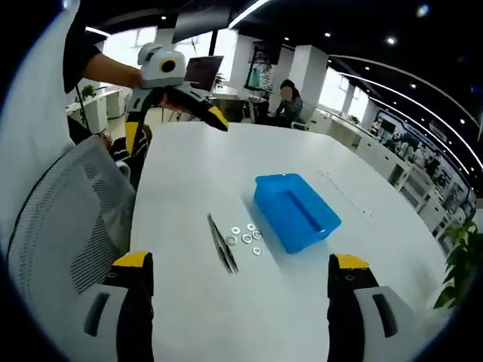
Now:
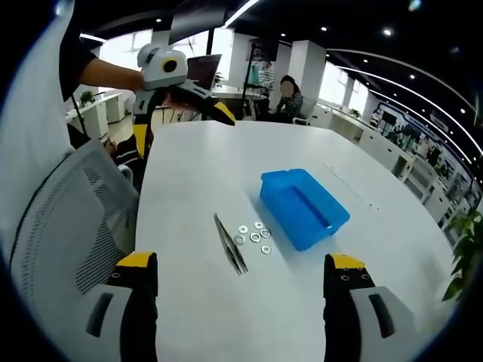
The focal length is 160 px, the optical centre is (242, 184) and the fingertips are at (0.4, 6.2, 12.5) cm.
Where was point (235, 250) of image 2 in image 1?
[226, 250]
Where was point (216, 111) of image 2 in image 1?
[210, 115]
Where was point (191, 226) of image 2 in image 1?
[185, 226]
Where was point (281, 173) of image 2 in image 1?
[276, 176]
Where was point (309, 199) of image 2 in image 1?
[303, 204]
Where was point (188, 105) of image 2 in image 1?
[183, 108]
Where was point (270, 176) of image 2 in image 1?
[265, 179]
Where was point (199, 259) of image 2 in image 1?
[193, 259]
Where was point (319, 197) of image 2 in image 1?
[312, 202]
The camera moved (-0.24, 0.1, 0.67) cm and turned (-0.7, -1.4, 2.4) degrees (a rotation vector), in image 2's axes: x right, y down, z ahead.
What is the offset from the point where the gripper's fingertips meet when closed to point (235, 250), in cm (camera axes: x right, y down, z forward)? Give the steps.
In image 1: (226, 250)
Lens distortion: small
Corrected for the turn = (226, 250) rotated by (0.7, 1.4, -2.4) degrees = (233, 248)
Disparity in x = 233 − 235 = -2 px, too small to triangulate
Estimated depth ≈ 23.3 cm
Right of the camera ≈ -1.2 cm
Down from the camera ≈ 10.3 cm
Offset = (right, down, depth) − fingertips = (-1.2, 10.3, 23.3) − (0.4, 6.2, 12.5) = (-1.6, 4.1, 10.8) cm
Between the fingers? no
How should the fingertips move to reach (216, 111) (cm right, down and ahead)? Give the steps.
In image 1: (210, 115)
Lens distortion: small
Corrected for the turn = (210, 115) rotated by (0.7, 1.4, -2.4) degrees = (211, 114)
Disparity in x = 211 − 216 = -5 px, too small to triangulate
Estimated depth ≈ 24.1 cm
Right of the camera ≈ -4.3 cm
Down from the camera ≈ -12.1 cm
Offset = (right, down, depth) − fingertips = (-4.3, -12.1, 24.1) − (0.4, 6.2, 12.5) = (-4.7, -18.3, 11.6) cm
Between the fingers? no
